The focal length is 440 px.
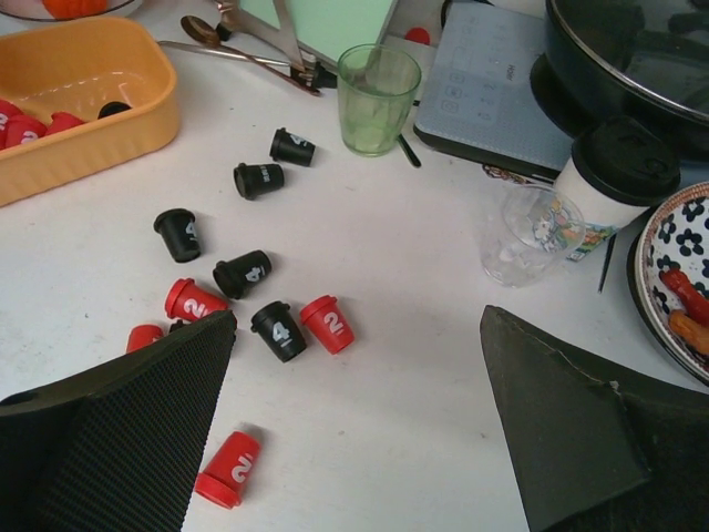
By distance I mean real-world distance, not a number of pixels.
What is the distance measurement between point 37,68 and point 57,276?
248 mm

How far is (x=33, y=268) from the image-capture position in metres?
0.38

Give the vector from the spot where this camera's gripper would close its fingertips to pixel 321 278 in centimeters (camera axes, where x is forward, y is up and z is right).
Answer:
(24.9, 0.9, -2.7)

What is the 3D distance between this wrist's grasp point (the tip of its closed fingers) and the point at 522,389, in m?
0.06

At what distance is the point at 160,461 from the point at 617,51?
1.524 ft

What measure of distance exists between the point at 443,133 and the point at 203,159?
0.827 feet

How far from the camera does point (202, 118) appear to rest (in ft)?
1.60

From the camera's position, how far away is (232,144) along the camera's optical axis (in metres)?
0.47

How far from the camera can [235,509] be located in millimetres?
302

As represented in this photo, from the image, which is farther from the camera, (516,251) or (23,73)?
(23,73)

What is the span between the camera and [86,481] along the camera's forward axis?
7.2 centimetres

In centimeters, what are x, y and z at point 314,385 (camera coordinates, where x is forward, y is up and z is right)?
(34.9, -9.3, -3.5)

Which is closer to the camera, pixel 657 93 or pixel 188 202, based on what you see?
pixel 657 93

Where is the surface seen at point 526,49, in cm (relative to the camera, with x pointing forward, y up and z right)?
(53.4, 27.2, 20.9)

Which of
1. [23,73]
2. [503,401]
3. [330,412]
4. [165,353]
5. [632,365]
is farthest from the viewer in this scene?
[23,73]

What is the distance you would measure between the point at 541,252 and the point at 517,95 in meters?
0.23

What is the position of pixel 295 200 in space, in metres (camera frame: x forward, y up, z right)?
(0.441, 0.069, -0.063)

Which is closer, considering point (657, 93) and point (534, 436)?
point (534, 436)

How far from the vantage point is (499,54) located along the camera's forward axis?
0.52 metres

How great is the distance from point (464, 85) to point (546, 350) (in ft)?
1.49

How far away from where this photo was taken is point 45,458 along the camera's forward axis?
0.06 meters

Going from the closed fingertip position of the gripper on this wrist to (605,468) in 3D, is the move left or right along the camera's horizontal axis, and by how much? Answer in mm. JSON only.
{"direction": "right", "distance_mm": 48}

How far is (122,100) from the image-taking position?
0.49 meters

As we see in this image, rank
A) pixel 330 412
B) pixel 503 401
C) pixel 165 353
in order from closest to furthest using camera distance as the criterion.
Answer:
pixel 165 353 < pixel 503 401 < pixel 330 412

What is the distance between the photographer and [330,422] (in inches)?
13.24

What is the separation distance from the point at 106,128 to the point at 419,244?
1.007 feet

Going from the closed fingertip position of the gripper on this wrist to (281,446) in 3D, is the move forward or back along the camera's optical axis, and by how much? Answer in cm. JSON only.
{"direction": "forward", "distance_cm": 17.6}
